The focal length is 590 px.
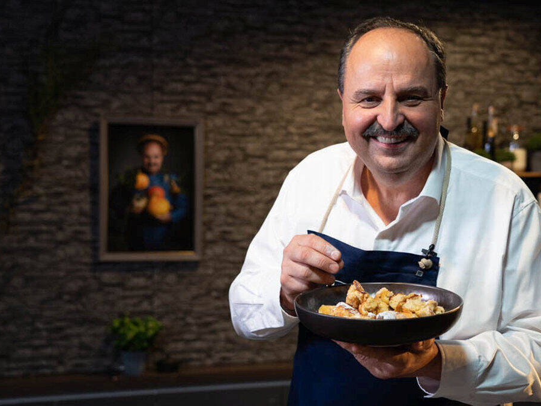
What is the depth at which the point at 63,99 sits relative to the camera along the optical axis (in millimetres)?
3912

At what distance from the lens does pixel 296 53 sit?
166 inches

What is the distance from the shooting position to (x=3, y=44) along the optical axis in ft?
12.6

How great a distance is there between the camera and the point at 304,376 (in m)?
1.40

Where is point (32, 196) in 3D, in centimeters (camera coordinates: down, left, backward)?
(-4, 154, -389)

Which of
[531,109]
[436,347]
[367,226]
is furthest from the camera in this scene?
[531,109]

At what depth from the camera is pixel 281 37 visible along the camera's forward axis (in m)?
4.19

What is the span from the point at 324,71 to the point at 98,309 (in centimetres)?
228

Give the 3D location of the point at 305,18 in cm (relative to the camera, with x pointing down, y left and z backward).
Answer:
(-133, -26, -422)

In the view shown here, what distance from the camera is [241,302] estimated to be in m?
1.43

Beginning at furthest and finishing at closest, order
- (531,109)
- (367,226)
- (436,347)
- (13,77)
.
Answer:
(531,109) > (13,77) > (367,226) > (436,347)

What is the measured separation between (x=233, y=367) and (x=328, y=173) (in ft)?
9.66

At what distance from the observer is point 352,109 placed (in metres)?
1.22

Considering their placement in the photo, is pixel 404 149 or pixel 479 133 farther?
pixel 479 133

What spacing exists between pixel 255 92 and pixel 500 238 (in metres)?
3.11

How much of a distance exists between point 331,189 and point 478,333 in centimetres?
48

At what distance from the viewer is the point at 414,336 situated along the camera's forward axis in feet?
2.89

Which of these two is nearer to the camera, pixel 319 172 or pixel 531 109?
pixel 319 172

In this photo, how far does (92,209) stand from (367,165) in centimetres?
304

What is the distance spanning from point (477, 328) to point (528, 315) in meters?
0.11

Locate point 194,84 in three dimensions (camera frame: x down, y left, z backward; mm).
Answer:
(-817, 523, -4079)

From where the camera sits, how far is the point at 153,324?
3890mm

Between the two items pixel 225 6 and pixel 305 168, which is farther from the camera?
pixel 225 6
